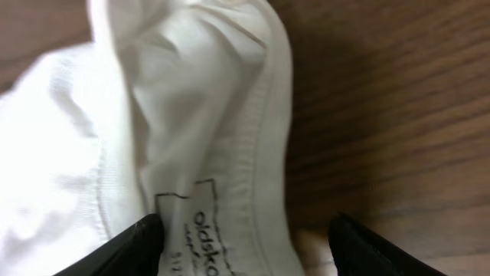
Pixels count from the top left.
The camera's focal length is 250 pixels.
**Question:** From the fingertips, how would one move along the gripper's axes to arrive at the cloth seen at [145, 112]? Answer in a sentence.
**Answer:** The cloth is 4.3cm to the left, 3.5cm up and 3.0cm forward.

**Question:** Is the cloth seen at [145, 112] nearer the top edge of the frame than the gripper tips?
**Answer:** Yes.

